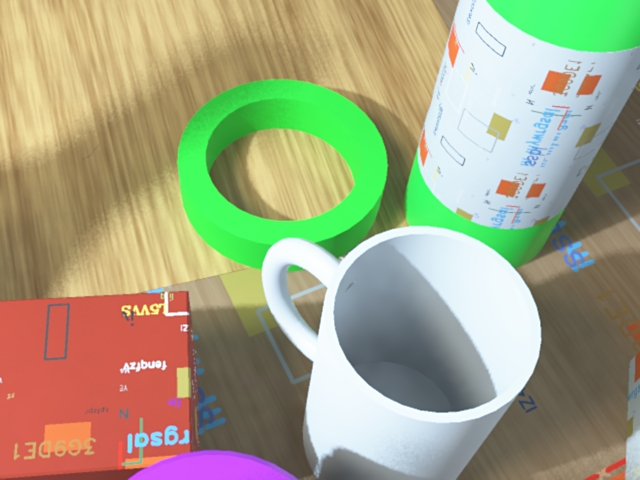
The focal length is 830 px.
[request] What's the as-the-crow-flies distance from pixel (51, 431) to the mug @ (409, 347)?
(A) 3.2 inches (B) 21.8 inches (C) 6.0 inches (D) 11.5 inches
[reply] C
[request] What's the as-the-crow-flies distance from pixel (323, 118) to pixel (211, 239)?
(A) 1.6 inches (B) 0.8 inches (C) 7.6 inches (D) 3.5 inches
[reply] D
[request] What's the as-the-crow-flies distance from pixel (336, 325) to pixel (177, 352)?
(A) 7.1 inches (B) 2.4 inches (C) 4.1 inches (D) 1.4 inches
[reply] B
